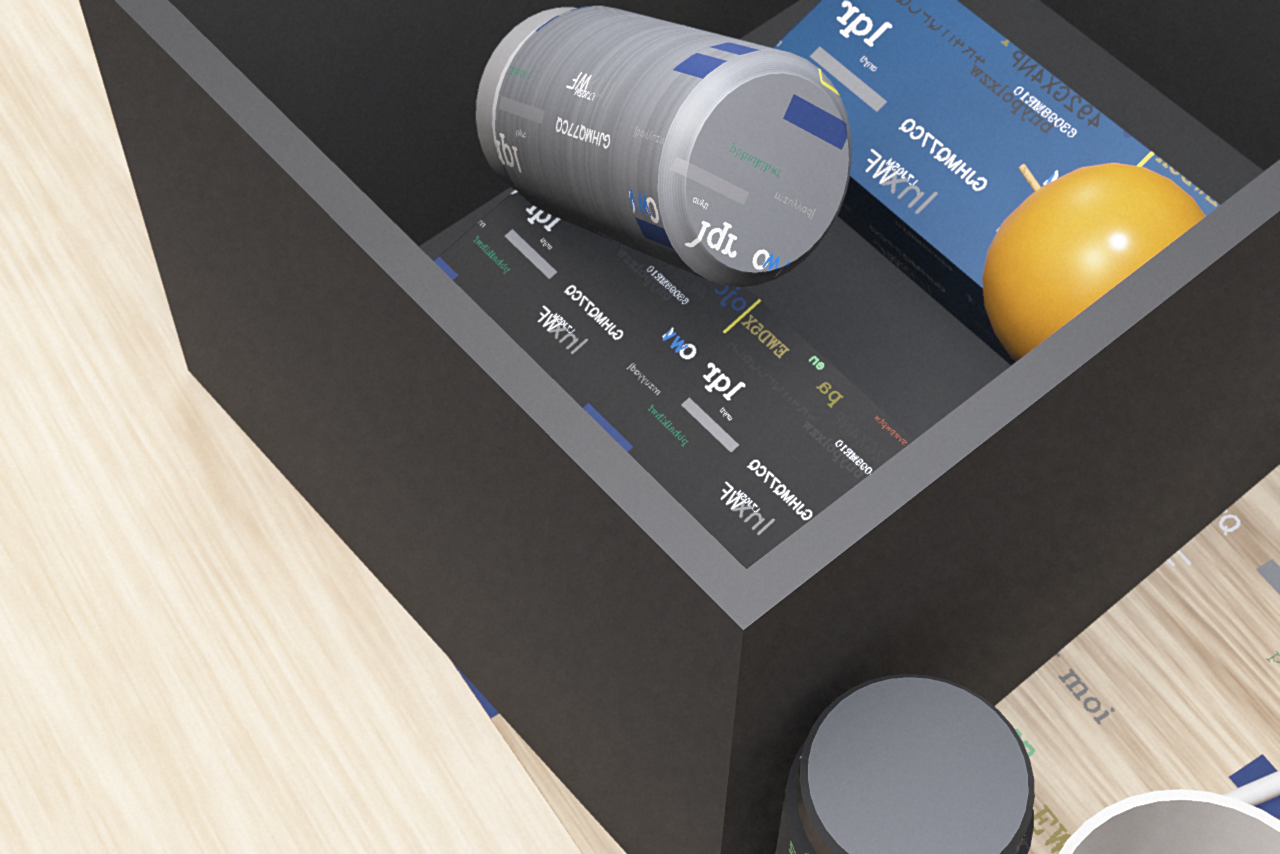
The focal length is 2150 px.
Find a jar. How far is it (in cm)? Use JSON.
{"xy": [668, 139], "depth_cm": 62.7}
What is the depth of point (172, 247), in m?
0.74
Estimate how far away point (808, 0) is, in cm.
92.9
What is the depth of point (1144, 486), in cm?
68.8
